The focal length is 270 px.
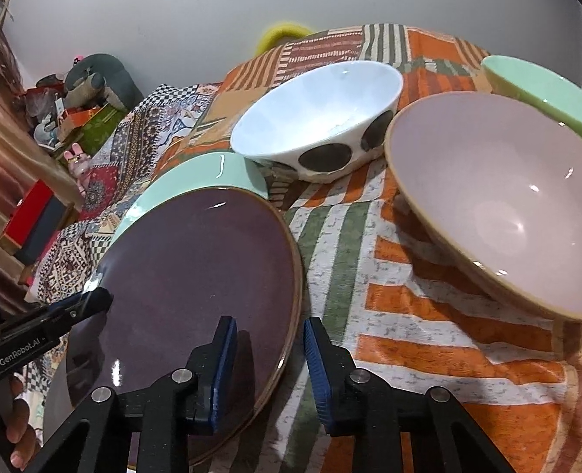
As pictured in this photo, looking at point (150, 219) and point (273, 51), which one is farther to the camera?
point (273, 51)

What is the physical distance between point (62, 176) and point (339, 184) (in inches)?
67.59

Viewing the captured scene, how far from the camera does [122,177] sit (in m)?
0.71

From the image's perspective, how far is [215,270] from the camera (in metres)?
0.16

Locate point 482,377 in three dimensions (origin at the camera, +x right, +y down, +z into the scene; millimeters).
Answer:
(79, 53, 76)

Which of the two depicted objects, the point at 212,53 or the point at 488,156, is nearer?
the point at 488,156

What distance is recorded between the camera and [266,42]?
109.9 centimetres

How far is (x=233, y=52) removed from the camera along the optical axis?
1.16 metres

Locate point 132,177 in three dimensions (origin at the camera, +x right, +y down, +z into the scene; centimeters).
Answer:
(-47.4, -19.2, 70.5)

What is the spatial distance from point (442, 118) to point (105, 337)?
272 millimetres

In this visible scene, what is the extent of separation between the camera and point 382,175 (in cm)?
16.6

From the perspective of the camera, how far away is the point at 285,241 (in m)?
0.14

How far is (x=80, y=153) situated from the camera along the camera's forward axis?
27.46 inches

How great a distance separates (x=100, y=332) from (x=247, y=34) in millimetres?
1451

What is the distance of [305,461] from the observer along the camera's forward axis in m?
0.09

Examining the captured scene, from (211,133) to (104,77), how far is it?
141.3 cm

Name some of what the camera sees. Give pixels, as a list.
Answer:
- green bowl (549,93)
- pink bowl (511,197)

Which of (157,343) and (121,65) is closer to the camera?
(157,343)
